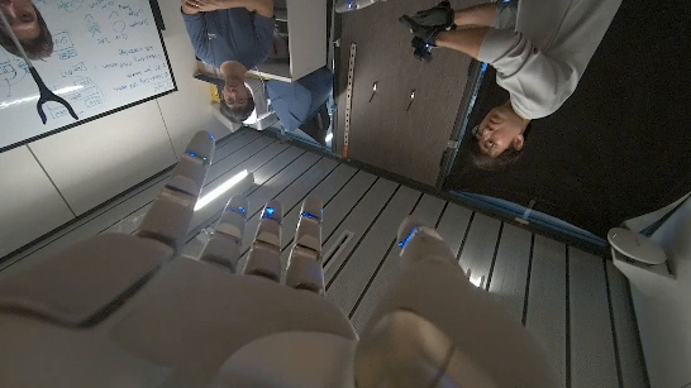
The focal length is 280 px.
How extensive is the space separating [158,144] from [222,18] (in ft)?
3.999

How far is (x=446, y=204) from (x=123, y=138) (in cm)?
250.8

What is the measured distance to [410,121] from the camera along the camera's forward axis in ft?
7.026

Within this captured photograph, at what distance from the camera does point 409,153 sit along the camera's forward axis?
228.8 cm

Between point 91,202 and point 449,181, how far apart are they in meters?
2.703

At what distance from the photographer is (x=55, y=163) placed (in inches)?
64.91

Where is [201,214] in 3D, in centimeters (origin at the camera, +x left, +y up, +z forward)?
(103.4, -13.6, 190.9)

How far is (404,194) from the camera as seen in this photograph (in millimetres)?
2359

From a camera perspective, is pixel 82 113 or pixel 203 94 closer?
pixel 82 113

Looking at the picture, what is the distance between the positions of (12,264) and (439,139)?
2.933 metres

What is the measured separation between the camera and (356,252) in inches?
75.60

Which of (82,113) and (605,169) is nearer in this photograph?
(82,113)

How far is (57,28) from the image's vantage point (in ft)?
4.512

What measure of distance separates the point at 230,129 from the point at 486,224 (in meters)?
2.353

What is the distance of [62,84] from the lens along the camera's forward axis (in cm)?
143.4

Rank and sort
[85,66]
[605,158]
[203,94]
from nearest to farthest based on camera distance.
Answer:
[85,66], [605,158], [203,94]

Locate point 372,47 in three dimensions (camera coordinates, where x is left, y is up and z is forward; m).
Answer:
(-0.171, 0.907, 1.978)

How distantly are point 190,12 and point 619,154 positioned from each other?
2.442 meters

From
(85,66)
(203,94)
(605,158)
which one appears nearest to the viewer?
(85,66)

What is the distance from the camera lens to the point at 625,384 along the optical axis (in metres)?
1.534

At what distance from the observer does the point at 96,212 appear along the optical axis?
1.894m

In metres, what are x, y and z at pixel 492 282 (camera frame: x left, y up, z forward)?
(-0.933, -0.532, 1.877)

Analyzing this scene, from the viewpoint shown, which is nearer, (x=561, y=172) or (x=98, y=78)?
(x=98, y=78)
